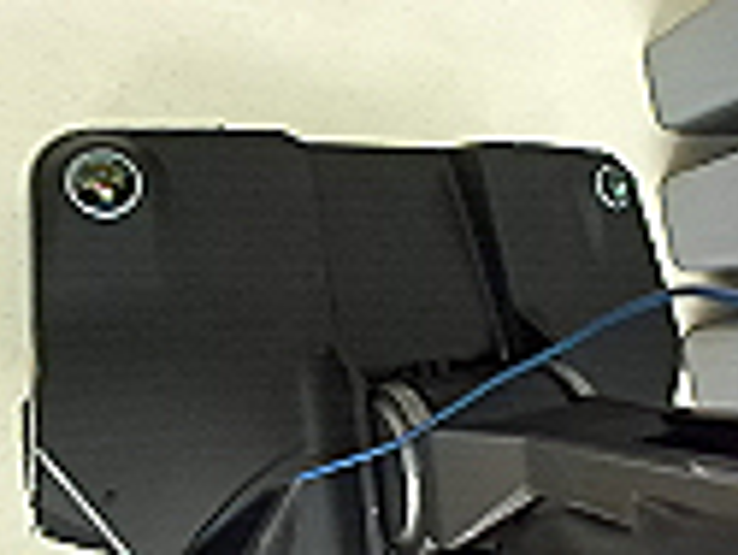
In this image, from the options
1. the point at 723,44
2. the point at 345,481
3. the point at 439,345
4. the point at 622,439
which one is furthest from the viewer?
the point at 723,44

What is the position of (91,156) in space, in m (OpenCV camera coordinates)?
(-0.215, -0.094, 0.419)

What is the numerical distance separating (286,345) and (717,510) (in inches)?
12.24

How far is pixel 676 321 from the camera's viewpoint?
0.624 metres

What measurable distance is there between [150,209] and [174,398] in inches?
5.94

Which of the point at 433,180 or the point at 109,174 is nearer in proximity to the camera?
the point at 109,174

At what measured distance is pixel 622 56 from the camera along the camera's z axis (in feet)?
3.379

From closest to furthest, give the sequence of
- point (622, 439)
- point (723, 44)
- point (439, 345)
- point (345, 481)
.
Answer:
point (622, 439) → point (345, 481) → point (439, 345) → point (723, 44)

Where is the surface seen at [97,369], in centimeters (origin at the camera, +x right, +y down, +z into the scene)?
(-20.0, 6.8, 39.9)

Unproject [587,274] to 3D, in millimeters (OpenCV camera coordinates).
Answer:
(240, -3, 584)

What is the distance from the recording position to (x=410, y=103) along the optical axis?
88.5 cm

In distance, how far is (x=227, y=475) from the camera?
40.2cm

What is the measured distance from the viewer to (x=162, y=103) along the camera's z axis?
2.374 feet

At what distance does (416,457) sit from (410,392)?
4.6 centimetres

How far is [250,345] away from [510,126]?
0.715 m

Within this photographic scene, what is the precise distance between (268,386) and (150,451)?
3.76 inches

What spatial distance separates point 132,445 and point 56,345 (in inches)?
3.61

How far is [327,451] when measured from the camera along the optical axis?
0.419m

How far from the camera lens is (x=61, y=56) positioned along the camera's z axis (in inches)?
26.90

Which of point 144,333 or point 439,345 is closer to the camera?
point 144,333

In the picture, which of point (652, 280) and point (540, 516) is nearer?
point (540, 516)

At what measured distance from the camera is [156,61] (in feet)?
2.389

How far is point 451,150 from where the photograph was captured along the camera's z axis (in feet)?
2.008
